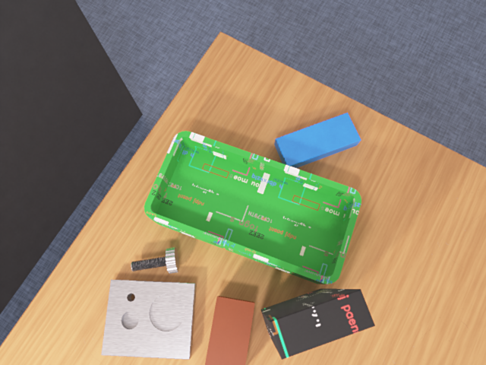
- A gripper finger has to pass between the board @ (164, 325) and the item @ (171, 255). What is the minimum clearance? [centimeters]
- 1.0 centimeters
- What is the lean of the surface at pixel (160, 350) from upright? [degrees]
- 90 deg
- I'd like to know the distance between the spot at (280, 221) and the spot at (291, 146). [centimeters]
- 9.3 centimeters
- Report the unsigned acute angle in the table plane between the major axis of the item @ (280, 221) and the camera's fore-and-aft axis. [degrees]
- 69 deg
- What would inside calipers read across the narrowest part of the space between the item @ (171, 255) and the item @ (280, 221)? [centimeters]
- 1.8 centimeters
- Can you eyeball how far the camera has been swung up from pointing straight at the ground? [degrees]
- 15 deg
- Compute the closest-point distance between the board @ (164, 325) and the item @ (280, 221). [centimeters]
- 4.8 centimeters
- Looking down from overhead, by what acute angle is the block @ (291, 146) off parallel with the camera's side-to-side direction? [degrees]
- 21 deg
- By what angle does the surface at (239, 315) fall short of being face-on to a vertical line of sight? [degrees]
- 0 deg
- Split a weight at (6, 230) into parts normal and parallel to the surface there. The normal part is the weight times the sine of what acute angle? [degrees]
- 0 deg
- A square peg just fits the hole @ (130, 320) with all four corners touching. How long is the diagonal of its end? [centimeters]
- 2.0 centimeters
